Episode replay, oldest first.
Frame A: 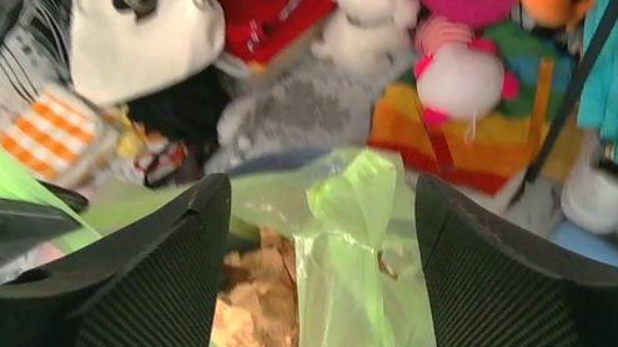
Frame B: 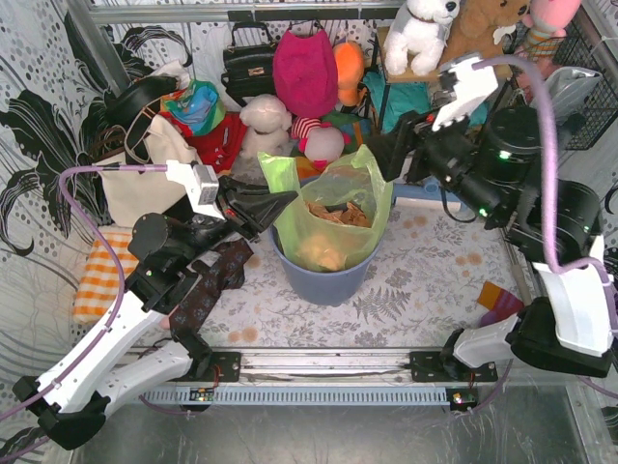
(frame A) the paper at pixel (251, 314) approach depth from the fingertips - 4 cm
